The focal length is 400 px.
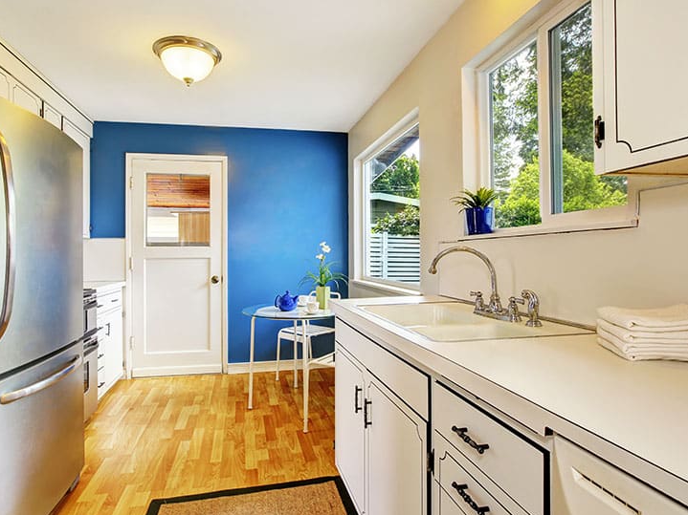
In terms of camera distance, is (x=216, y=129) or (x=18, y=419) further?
(x=216, y=129)

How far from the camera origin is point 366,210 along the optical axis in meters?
3.79

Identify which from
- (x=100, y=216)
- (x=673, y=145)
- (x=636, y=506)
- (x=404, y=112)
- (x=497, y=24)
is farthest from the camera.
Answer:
(x=100, y=216)

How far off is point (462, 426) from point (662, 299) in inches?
25.4

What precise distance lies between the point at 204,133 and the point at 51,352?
267cm

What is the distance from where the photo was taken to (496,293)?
5.20 ft

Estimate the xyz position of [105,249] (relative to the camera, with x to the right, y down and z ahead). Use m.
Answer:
(-2.21, -0.07, 3.54)

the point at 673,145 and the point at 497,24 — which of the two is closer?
the point at 673,145

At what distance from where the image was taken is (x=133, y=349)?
11.8 ft

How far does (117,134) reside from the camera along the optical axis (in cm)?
357

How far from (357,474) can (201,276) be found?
8.59 feet

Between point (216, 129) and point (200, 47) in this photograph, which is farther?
point (216, 129)

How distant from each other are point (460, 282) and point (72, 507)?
2106 millimetres

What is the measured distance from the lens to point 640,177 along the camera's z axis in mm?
1129

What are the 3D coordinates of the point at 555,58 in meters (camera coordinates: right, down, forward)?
(0.81, -0.77, 1.58)

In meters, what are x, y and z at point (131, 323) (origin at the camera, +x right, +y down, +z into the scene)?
(-1.99, 0.62, 3.59)

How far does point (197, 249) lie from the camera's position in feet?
12.2

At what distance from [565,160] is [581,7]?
0.52 meters

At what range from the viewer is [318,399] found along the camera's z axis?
125 inches

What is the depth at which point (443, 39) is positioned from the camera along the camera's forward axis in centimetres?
215

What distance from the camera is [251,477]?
2045mm

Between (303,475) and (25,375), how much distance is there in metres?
1.37

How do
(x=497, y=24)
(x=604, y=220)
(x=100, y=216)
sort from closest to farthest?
(x=604, y=220), (x=497, y=24), (x=100, y=216)
